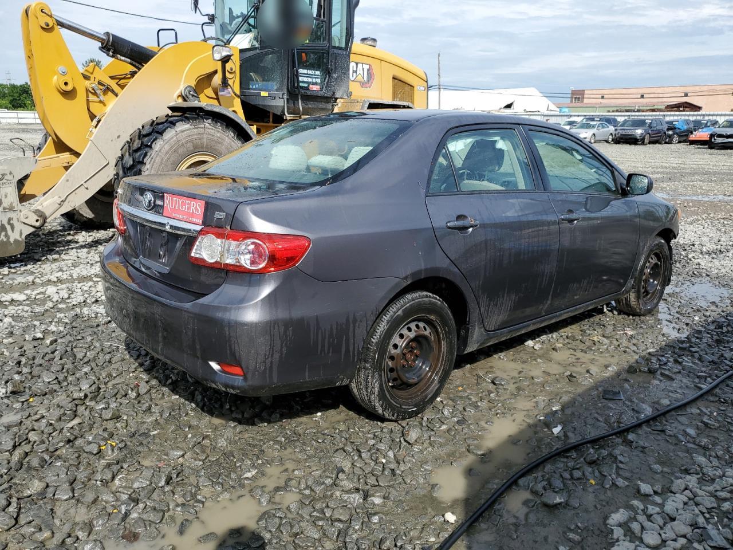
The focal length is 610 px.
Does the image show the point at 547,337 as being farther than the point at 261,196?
Yes

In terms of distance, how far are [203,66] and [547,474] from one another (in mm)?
6152

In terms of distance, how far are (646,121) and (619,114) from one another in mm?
18690

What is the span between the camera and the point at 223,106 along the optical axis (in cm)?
752

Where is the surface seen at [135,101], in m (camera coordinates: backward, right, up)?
(-6.79, -2.59, 1.95)

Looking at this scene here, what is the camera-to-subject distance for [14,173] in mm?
6109

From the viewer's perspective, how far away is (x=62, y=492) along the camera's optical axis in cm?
276

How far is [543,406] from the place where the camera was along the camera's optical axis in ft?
12.2

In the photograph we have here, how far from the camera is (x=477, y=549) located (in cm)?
249

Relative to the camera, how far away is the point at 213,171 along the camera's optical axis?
377 cm

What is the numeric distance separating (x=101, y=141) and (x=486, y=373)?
4.97m

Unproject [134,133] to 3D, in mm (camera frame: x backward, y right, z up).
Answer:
(-6422, -2461, 1496)

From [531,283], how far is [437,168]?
1.03m

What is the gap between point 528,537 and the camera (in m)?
2.57

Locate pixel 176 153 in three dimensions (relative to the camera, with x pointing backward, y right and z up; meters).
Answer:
(-6.37, -2.00, 1.28)

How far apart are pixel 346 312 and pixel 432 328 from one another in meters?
0.72

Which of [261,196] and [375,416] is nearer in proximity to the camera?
[261,196]

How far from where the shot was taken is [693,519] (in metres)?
2.66

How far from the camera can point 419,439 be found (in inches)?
130

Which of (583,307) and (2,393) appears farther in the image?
(583,307)

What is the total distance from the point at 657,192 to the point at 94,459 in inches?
533

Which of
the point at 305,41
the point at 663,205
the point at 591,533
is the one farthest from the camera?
the point at 305,41

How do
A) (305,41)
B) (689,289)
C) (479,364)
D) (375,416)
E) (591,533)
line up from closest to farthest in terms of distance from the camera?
1. (591,533)
2. (375,416)
3. (479,364)
4. (689,289)
5. (305,41)
